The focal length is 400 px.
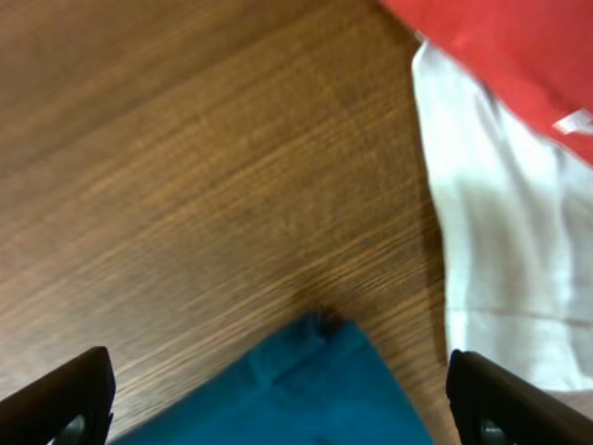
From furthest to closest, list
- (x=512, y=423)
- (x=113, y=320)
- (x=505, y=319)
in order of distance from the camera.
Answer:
(x=113, y=320)
(x=505, y=319)
(x=512, y=423)

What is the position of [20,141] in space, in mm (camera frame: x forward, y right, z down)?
(173, -122, -36)

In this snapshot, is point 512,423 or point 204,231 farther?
point 204,231

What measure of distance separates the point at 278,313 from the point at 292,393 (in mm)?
30

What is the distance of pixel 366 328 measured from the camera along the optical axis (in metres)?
0.148

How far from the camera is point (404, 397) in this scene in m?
0.143

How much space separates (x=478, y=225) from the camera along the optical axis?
142mm

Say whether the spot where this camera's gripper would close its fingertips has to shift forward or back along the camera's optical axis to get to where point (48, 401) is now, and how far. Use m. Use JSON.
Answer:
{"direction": "back", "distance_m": 0.027}

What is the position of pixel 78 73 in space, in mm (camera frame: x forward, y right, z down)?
(174, -97, -66)

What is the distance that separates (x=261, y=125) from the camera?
16.2 centimetres

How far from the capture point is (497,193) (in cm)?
14.0

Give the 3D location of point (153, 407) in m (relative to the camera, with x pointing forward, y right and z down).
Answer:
(0.153, -0.055, 0.071)

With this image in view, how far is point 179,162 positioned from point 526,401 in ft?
0.462

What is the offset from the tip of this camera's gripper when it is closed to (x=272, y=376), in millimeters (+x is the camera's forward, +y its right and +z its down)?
(54, -7, 23)

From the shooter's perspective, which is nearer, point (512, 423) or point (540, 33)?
point (512, 423)

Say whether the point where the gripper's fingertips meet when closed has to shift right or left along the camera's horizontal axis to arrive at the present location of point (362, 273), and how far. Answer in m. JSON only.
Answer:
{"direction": "right", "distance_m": 0.027}

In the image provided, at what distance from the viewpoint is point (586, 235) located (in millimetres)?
137

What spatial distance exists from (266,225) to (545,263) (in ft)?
0.326

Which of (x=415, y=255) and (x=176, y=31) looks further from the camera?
(x=176, y=31)

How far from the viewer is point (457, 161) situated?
0.475 ft

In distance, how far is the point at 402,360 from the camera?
5.73 inches

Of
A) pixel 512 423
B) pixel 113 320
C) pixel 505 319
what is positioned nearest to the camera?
pixel 512 423

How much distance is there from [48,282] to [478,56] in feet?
0.622

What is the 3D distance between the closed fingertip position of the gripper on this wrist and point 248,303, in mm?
61

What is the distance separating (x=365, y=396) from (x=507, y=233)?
0.076 metres

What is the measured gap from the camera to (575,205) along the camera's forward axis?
13.8cm

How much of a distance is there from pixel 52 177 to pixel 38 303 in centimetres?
5.3
